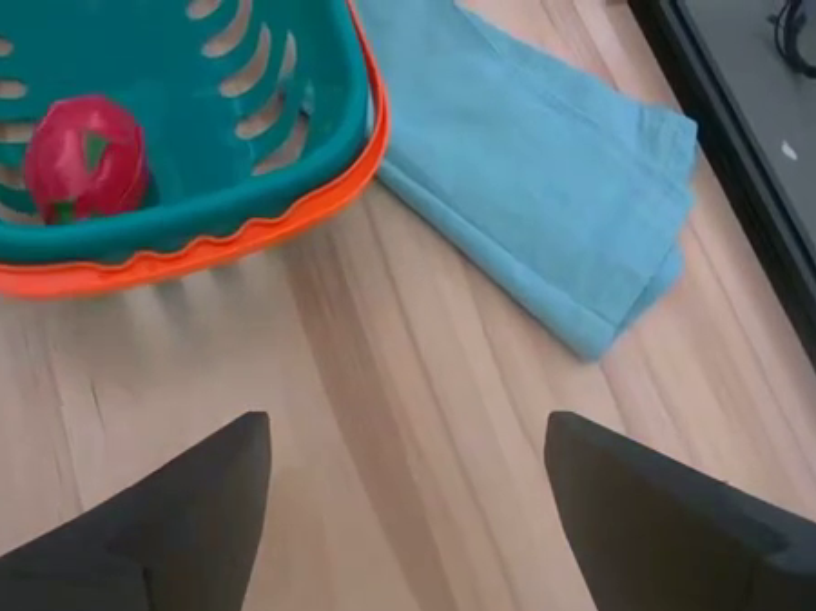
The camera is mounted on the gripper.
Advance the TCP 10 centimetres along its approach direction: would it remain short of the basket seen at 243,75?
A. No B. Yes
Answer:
B
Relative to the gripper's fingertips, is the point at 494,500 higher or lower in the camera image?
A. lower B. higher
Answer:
A
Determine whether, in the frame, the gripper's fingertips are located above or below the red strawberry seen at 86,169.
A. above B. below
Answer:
B
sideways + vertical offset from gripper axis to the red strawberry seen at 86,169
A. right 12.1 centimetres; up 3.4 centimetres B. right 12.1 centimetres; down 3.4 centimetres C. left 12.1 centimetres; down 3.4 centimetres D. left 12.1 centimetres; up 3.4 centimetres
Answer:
D
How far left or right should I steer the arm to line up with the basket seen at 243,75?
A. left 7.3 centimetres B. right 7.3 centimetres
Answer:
A
